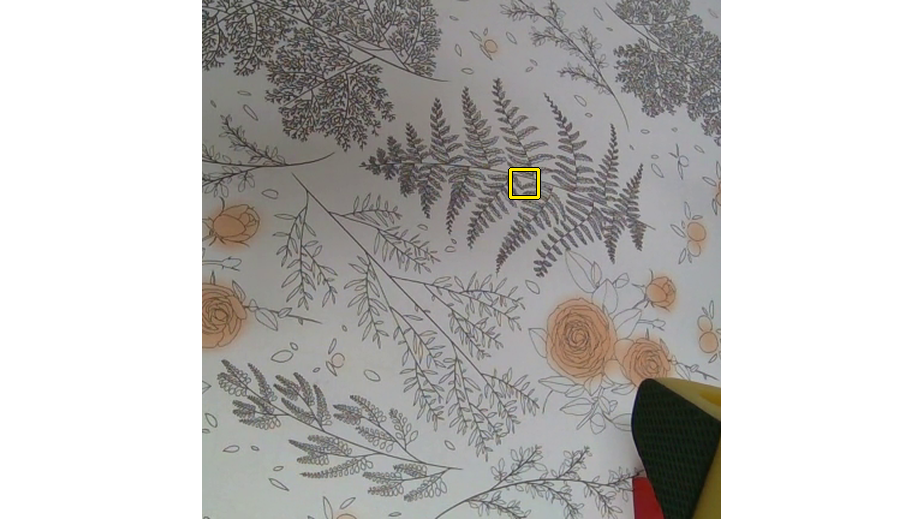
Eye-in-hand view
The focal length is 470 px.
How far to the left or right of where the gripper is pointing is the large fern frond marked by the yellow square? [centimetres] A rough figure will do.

Right 6 cm

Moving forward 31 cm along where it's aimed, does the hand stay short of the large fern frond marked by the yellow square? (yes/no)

No

